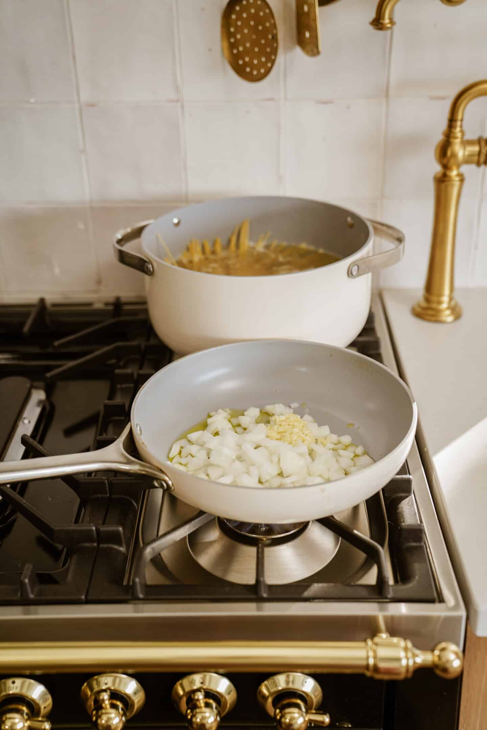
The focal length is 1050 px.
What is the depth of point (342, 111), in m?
1.312
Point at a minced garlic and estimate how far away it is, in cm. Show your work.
Location: (290, 429)
Edges: (268, 425), (320, 439)
Span in pixels = √((320 - 268)² + (439 - 425)²) = 54 px
Actual span ≈ 5.5 cm
Depth = focal length · actual span / span in pixels = 1050 · 5.5 / 54 = 106.9 cm
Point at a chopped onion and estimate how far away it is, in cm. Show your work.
Location: (267, 449)
Edges: (171, 446), (373, 460)
Span in pixels = √((373 - 171)² + (460 - 446)²) = 202 px
Actual span ≈ 20.1 cm
Depth = focal length · actual span / span in pixels = 1050 · 20.1 / 202 = 104.5 cm
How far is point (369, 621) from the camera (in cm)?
91.8
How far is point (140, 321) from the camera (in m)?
1.359
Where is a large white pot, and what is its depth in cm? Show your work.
Location: (259, 297)
Edges: (121, 262), (401, 256)
Span in pixels = √((401 - 121)² + (262 - 256)²) = 280 px
Actual span ≈ 31.2 cm
Depth = focal length · actual span / span in pixels = 1050 · 31.2 / 280 = 117.0 cm
